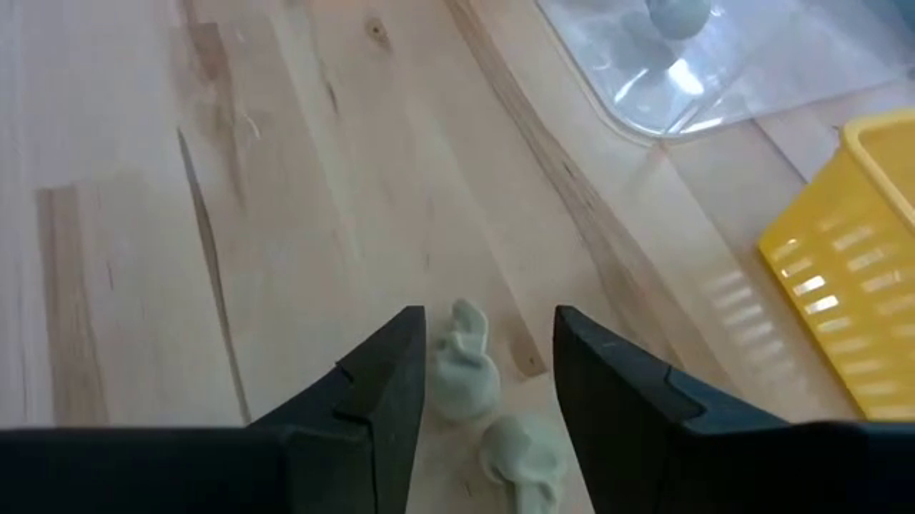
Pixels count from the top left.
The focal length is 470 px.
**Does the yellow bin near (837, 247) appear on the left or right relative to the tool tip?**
right

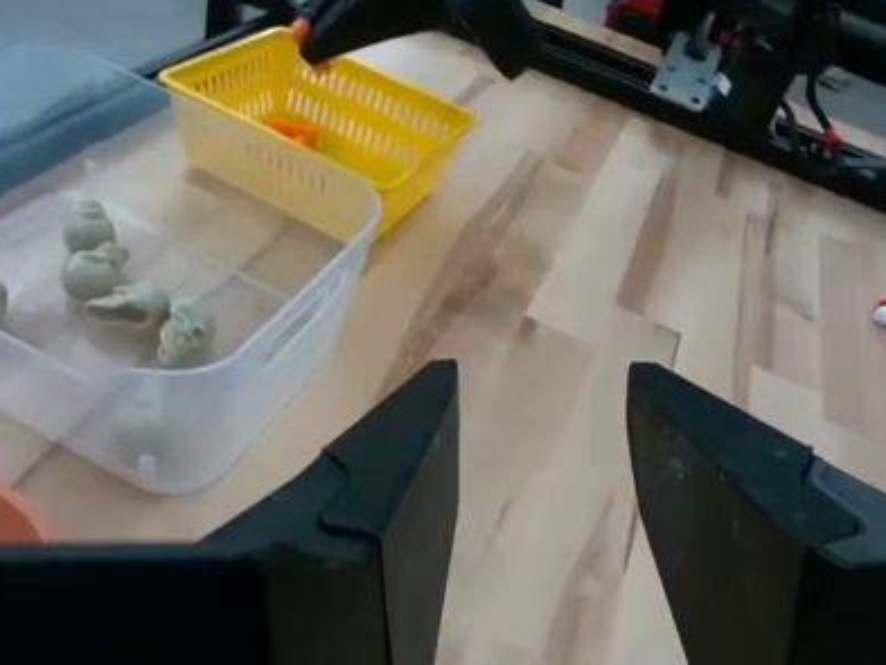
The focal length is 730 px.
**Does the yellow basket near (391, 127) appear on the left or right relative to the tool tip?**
left

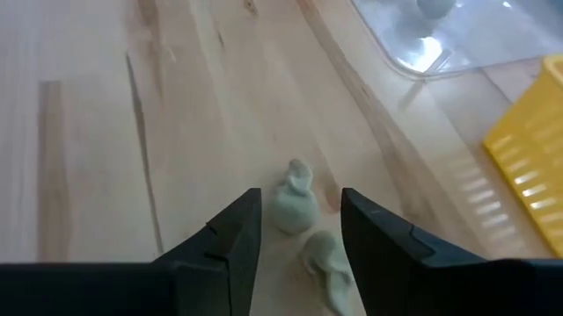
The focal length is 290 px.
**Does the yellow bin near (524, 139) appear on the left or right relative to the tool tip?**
right

